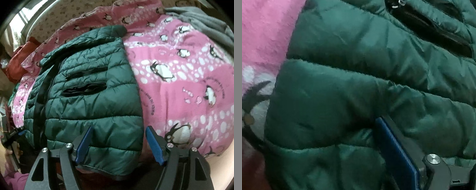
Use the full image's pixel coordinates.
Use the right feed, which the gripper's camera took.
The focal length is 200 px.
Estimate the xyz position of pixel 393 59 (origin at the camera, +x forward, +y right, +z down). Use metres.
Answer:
(0.118, 0.021, -0.020)

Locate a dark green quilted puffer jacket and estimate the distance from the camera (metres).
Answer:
(383,48), 0.115 metres

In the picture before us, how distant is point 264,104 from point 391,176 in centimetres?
8.9

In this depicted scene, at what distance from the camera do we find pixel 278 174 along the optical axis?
0.094 m

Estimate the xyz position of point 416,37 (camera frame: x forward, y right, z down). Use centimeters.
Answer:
(13.6, 4.3, -3.9)

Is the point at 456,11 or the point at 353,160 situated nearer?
the point at 353,160

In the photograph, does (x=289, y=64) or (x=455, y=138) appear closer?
(x=289, y=64)

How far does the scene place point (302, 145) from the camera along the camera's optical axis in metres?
0.096

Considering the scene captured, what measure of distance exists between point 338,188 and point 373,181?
0.022m

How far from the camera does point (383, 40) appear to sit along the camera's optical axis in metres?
0.116

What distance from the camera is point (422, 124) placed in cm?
12.6

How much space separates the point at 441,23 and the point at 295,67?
14.2 centimetres

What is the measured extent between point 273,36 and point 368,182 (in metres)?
0.105

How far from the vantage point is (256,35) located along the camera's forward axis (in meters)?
0.100

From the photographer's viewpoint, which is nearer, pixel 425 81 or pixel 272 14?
pixel 272 14

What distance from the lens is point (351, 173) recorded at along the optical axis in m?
0.109

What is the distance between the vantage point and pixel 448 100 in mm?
136

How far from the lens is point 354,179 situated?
4.34 inches
